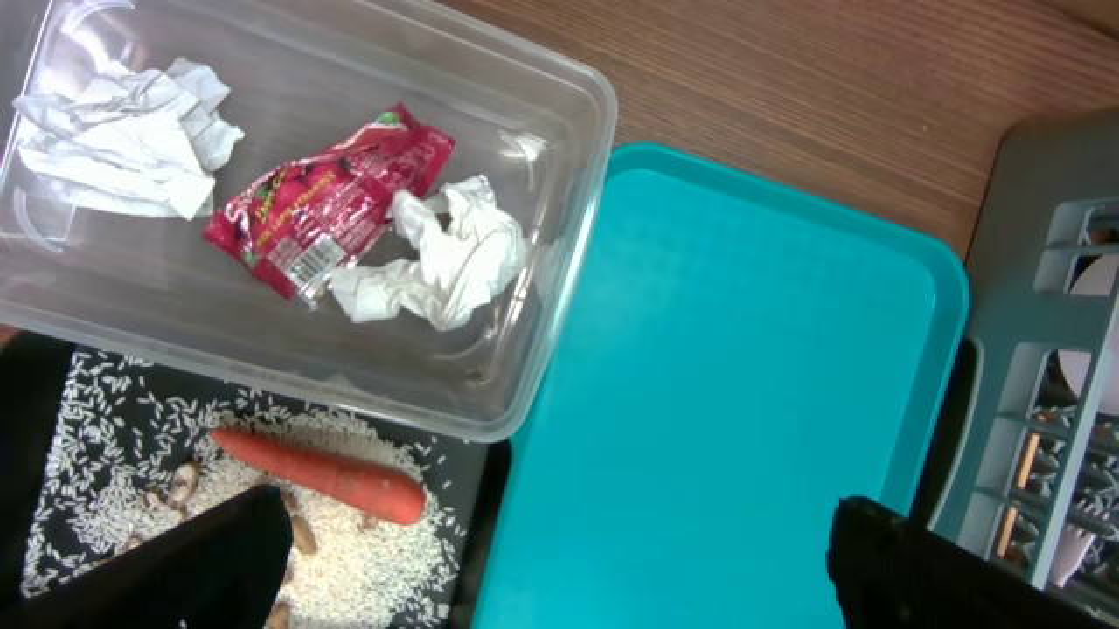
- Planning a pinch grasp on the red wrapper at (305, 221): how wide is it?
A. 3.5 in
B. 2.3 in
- B
